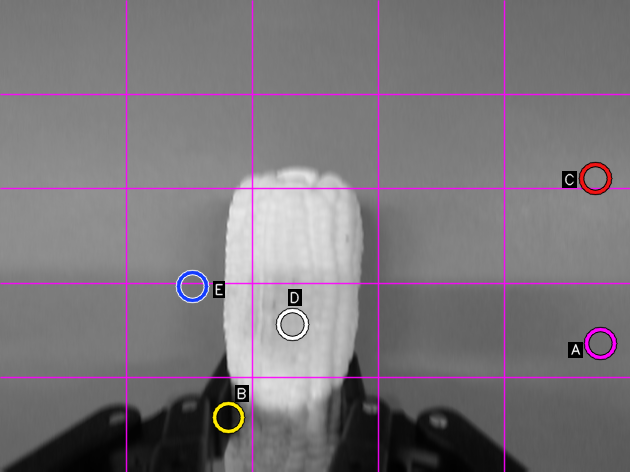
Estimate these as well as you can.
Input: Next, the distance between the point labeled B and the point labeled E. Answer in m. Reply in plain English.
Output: Around 0.065 metres, point to point.
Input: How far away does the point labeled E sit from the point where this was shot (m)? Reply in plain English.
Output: It's roughly 0.177 metres from the lens.
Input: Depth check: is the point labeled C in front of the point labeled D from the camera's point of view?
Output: no
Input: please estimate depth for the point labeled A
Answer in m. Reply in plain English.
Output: 0.171 metres.
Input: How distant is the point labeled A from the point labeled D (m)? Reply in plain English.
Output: Straight line: 0.146 metres.
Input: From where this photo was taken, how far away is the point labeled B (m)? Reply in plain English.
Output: The camera is 0.135 metres from the point labeled B.
